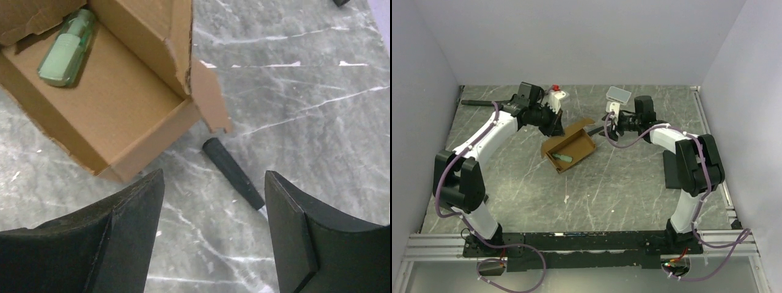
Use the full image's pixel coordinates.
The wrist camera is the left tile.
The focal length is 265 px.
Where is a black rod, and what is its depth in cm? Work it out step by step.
Location: (233, 174)
Endpoints: (207, 140), (260, 208)
Apparent span = sqrt((260 - 207)^2 + (208 - 140)^2) = 86 px
Real span: about 8.1 cm
Distance from the camera = focal length * real span / apparent span = 265 * 8.1 / 86 = 25.0 cm
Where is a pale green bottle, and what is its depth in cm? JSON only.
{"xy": [66, 52], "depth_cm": 23.1}
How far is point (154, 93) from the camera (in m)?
0.249
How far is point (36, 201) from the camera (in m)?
0.209
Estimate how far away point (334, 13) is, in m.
0.379
